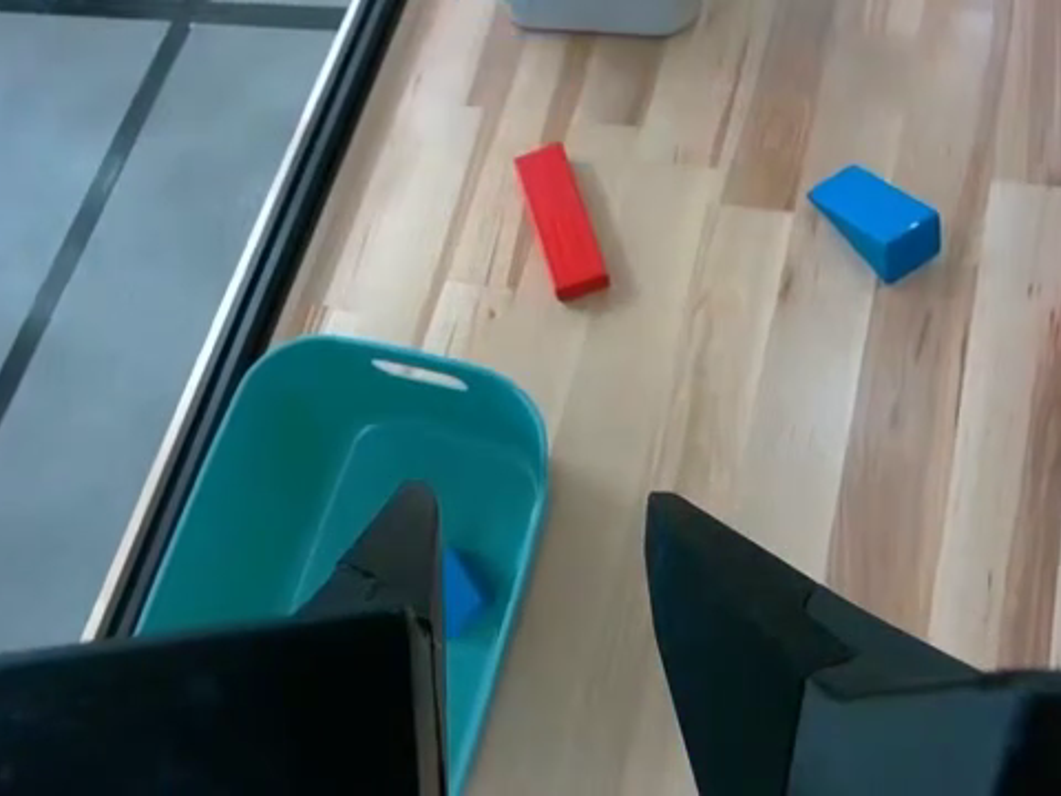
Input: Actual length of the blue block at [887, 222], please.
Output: Approx. 6.4 centimetres.
